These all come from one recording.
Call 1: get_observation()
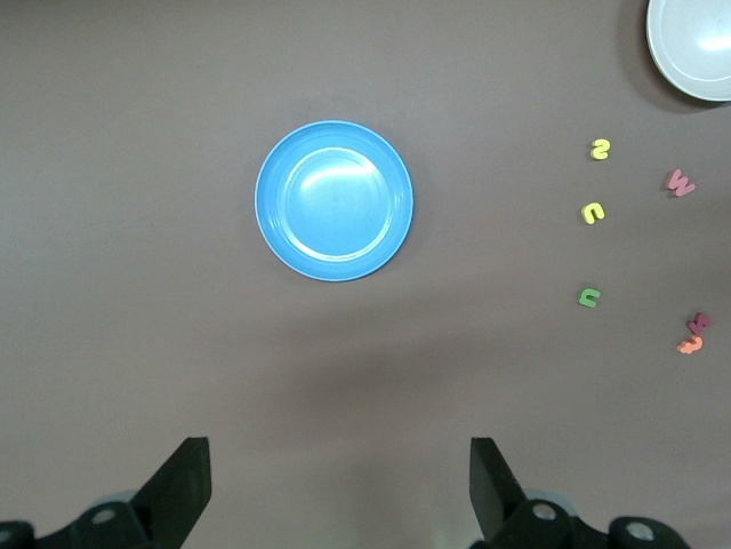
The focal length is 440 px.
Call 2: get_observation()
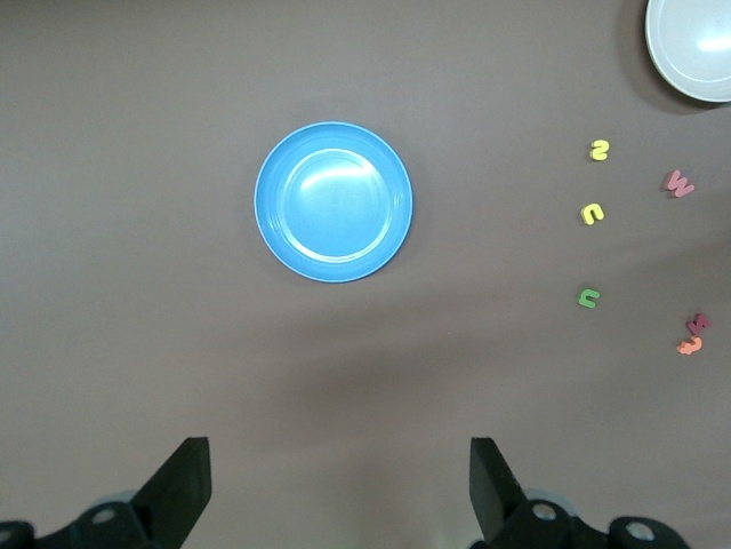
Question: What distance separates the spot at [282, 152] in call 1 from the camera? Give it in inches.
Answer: 21.6 inches.

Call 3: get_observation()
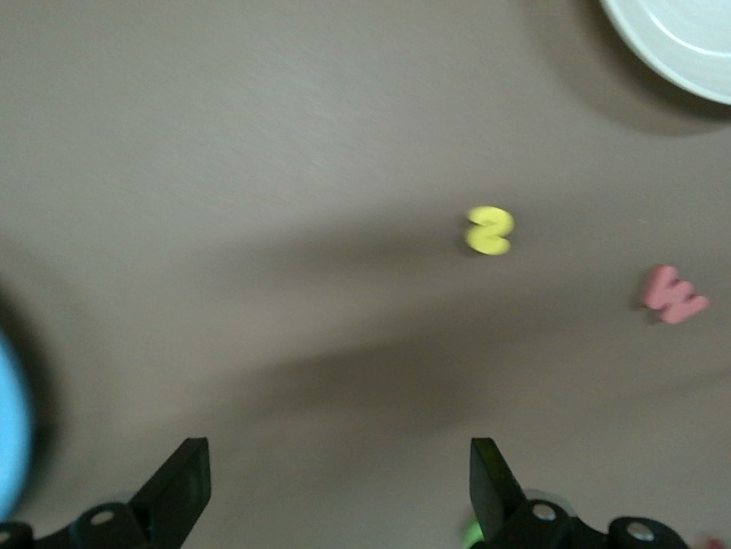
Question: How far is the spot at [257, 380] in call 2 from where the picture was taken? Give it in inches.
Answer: 24.1 inches.

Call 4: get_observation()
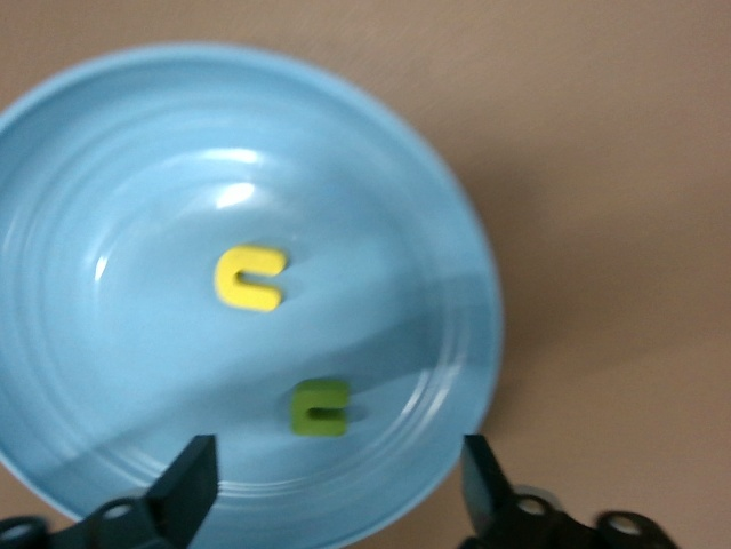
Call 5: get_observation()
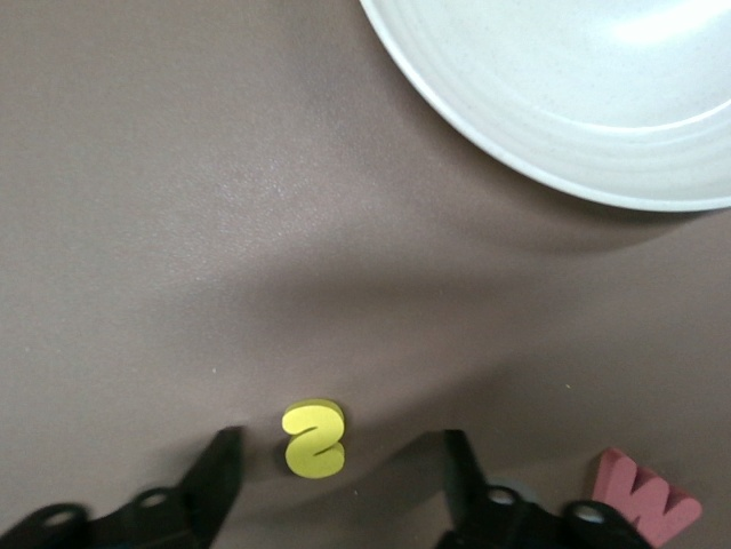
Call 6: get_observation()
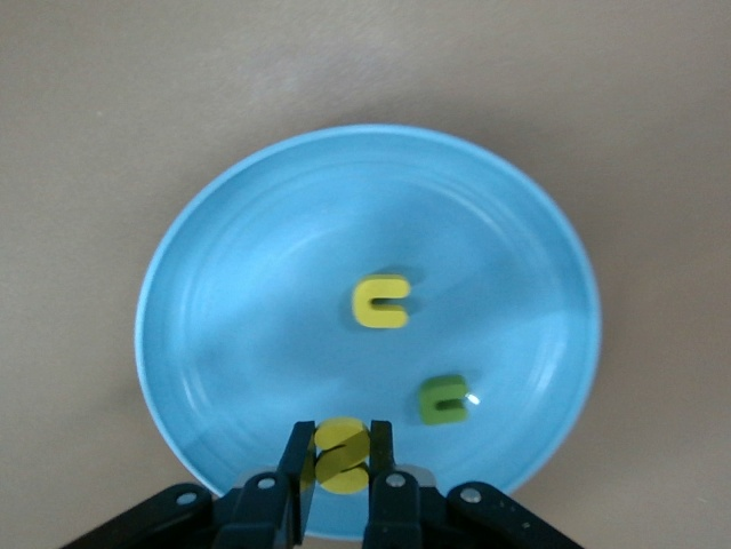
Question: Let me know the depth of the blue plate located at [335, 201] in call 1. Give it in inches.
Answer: 22.3 inches.

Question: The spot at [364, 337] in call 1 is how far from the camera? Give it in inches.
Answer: 23.7 inches.

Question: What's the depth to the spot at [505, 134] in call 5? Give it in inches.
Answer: 5.0 inches.

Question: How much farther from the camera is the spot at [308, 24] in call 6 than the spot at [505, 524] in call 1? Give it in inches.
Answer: 2.4 inches.

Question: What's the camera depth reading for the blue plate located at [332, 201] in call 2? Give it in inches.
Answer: 22.3 inches.

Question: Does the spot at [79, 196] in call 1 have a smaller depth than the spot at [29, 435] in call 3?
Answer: No.

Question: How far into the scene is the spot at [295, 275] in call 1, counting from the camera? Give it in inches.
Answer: 23.2 inches.

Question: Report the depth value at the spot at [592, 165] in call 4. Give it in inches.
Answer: 6.5 inches.

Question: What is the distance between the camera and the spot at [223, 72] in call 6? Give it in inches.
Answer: 6.7 inches.

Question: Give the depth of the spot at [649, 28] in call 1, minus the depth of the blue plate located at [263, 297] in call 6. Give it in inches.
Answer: 12.8 inches.

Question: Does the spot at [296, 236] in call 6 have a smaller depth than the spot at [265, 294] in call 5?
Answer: No.

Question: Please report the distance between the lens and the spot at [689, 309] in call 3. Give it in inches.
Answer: 9.8 inches.

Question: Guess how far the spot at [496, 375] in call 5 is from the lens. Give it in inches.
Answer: 6.0 inches.

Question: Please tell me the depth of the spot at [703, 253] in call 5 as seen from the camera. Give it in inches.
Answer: 6.0 inches.

